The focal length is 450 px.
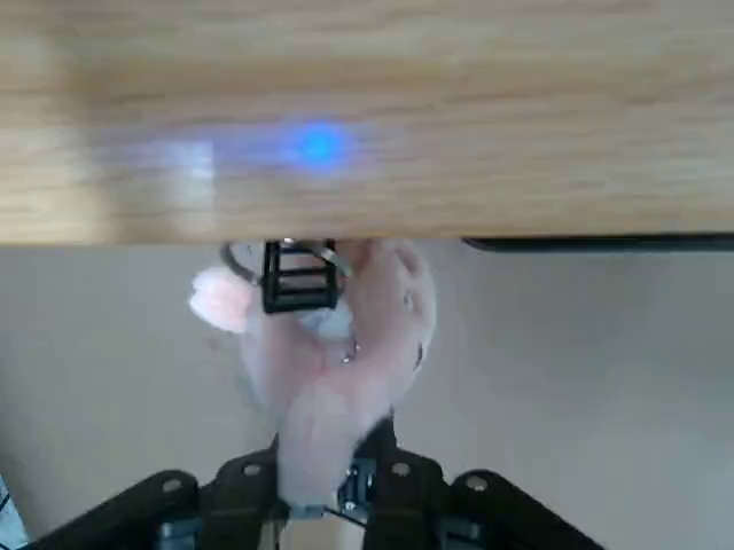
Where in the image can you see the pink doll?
(344, 366)

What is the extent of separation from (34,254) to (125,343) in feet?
0.369

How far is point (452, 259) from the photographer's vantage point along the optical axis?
1.341ft

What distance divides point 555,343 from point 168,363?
39.4 centimetres

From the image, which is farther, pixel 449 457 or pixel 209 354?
pixel 449 457

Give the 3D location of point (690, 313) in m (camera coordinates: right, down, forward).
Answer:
(0.318, 0.033, 0.437)

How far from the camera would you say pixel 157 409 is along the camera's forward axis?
0.472 metres

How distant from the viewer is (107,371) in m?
0.452

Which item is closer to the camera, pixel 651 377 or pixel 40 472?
pixel 651 377

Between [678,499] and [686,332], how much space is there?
0.242 meters

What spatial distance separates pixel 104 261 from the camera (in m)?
0.404

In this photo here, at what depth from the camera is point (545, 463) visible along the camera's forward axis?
51.2 cm

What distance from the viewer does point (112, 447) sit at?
0.492m

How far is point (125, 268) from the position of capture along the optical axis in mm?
407

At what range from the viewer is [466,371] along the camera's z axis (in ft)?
1.507

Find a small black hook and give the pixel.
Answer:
(298, 276)

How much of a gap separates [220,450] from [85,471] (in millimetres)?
163

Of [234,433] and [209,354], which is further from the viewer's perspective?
[234,433]

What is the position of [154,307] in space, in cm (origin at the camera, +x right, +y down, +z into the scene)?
(-20.7, 2.7, 42.4)
